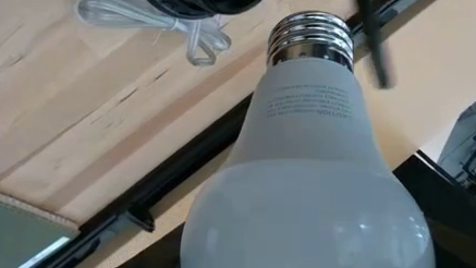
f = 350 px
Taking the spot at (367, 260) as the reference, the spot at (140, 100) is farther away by 35.1 cm.
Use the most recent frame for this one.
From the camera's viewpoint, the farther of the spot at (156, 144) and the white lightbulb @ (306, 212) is the spot at (156, 144).
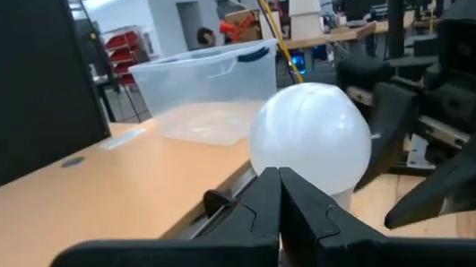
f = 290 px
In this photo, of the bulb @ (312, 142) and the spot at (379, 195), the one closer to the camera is the bulb @ (312, 142).
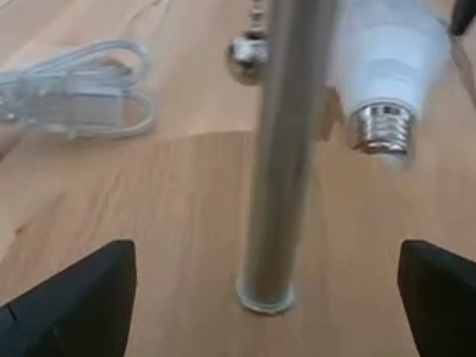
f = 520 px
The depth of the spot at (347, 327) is 12.0 cm.
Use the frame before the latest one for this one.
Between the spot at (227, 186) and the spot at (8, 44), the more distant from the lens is the spot at (8, 44).
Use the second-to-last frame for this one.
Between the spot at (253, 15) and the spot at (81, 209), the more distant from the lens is the spot at (253, 15).
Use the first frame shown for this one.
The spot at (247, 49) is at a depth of 44.9 cm.
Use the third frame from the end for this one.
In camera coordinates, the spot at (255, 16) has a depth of 42.4 cm.
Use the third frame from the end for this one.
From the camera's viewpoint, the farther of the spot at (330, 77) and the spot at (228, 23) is the spot at (228, 23).
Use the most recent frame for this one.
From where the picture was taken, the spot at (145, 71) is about 27.2 cm away.
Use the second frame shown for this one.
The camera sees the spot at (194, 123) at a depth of 92.1 cm.
